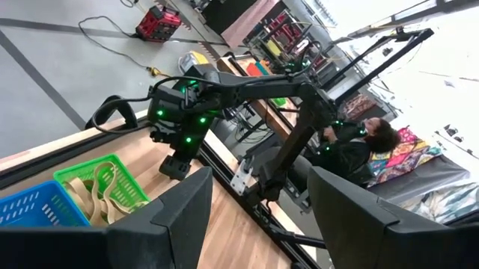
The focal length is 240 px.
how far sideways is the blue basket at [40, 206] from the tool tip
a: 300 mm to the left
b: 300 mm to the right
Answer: a
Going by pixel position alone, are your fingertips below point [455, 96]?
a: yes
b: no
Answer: a
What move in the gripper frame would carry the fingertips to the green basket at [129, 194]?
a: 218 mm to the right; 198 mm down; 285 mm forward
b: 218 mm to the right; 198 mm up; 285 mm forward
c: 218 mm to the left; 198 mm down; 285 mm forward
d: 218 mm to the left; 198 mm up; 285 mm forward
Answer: c
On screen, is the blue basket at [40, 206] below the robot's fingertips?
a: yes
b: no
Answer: a
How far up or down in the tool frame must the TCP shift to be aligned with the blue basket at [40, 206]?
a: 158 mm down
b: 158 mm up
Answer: a
